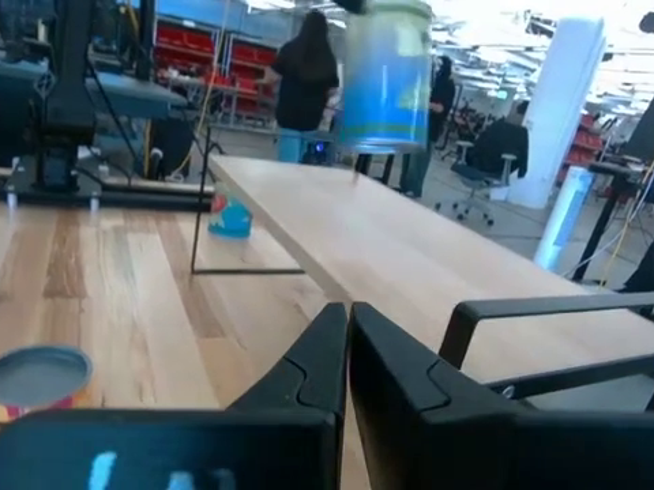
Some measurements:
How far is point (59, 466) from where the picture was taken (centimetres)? ~3.6 cm
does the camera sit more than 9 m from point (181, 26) no
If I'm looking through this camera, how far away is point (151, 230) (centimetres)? ~64.3 cm
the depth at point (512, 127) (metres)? ~4.166 m
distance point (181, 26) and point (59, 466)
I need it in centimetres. ~444.7 cm
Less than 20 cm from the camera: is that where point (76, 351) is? no
